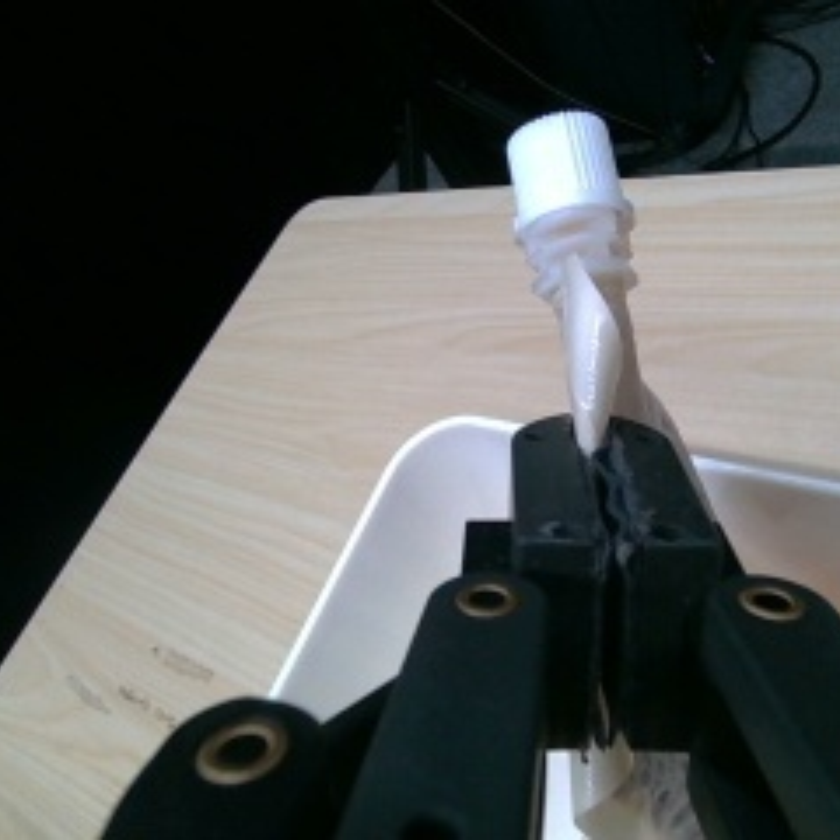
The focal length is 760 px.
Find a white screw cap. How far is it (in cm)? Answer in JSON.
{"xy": [561, 155], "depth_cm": 9.9}
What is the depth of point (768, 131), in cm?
127.0
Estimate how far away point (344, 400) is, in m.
0.414
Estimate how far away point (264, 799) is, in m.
0.050
